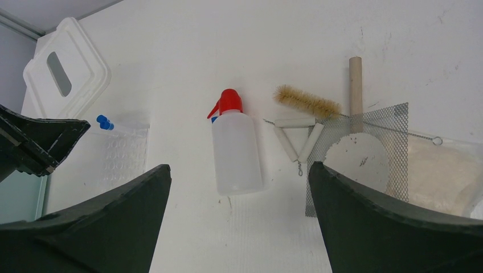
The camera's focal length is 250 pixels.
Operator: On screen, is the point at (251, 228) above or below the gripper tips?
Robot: below
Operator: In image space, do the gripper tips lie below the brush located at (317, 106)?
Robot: yes
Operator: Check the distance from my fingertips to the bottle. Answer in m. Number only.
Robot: 0.162
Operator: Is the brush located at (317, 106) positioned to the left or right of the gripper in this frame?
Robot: right
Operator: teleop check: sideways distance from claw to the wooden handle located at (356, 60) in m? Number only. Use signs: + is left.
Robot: -0.140
